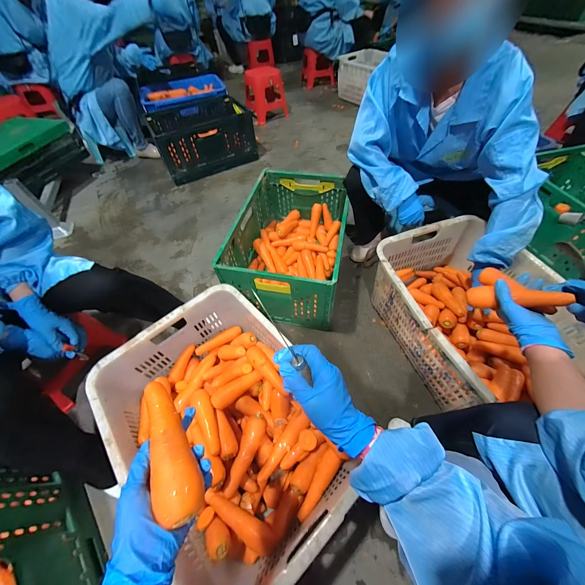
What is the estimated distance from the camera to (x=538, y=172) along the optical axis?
0.663m

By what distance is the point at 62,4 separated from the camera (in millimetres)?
1426

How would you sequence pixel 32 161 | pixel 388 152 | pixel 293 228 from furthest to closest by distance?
1. pixel 32 161
2. pixel 293 228
3. pixel 388 152

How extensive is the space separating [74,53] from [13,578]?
237.2 cm

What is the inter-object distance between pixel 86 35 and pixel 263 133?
112.7cm

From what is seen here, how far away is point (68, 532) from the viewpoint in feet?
1.973

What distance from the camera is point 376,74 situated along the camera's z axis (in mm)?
750

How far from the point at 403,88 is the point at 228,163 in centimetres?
128.4

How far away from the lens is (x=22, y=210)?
60.1cm

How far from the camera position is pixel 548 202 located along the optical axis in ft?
3.172

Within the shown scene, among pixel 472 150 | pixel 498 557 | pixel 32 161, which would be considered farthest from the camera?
pixel 32 161

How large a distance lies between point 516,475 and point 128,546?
517 mm

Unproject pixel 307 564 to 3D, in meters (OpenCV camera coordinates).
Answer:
(0.024, 0.443, 0.406)

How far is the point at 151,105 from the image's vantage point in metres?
1.817

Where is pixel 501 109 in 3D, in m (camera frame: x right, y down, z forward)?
(0.519, -0.456, 0.619)

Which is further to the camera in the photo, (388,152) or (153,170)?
(153,170)

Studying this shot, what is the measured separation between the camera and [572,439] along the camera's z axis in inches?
11.95

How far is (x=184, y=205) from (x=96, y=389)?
1224 millimetres

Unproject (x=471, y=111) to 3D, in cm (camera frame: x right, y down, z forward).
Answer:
(47.3, -47.9, 66.0)

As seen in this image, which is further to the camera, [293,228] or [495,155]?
[293,228]

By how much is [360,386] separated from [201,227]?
45.21 inches

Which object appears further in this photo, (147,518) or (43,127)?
(43,127)

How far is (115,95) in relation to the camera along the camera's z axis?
1618mm
